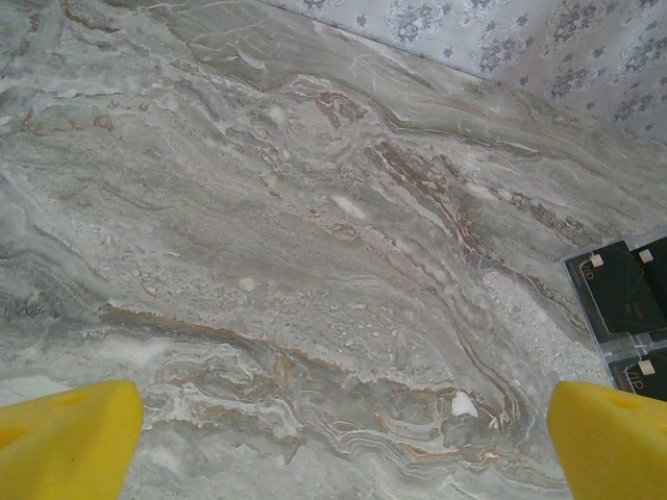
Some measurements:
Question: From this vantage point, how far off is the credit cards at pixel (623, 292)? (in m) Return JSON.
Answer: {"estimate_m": 0.368}

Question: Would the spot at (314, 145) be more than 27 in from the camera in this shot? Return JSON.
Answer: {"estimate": false}

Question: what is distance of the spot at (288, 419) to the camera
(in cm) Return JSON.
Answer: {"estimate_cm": 25.3}

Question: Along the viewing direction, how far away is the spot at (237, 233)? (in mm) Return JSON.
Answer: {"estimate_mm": 302}

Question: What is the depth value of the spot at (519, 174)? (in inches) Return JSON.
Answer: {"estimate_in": 18.0}

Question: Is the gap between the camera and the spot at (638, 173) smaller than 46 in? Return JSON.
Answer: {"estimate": true}

